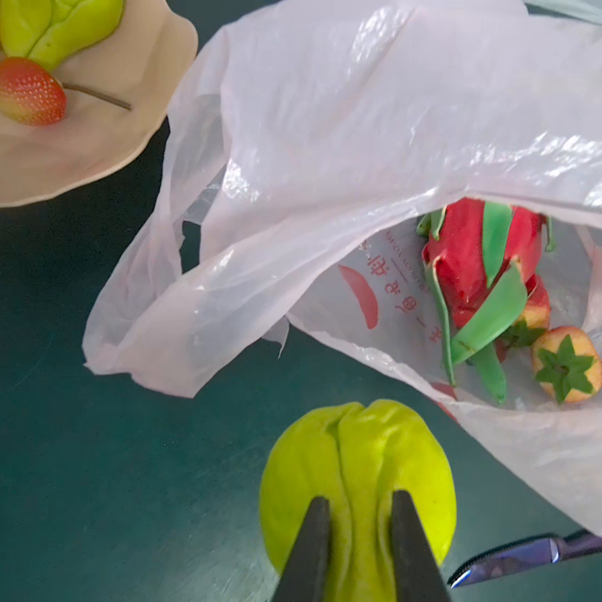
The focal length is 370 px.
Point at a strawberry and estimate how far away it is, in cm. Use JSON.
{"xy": [25, 91], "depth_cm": 22.4}
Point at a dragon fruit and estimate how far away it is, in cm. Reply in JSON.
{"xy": [484, 247], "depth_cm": 26.8}
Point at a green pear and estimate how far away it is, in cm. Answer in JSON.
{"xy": [46, 30], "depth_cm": 22.9}
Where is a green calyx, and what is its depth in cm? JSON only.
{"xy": [567, 367], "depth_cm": 28.7}
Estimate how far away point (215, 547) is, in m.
0.236
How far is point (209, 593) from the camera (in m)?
0.230
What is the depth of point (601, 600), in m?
0.335
